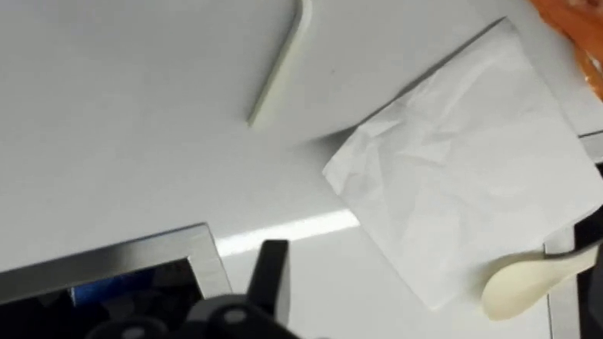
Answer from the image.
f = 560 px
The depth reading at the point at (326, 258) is 324 mm.
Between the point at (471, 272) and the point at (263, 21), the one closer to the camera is the point at (263, 21).
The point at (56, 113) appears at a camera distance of 294 mm.
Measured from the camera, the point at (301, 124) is 296 mm away.
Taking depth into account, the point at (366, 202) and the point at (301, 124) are 55 mm apart.
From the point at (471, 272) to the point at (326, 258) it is 86 mm.
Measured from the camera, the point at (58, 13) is 278 mm away.
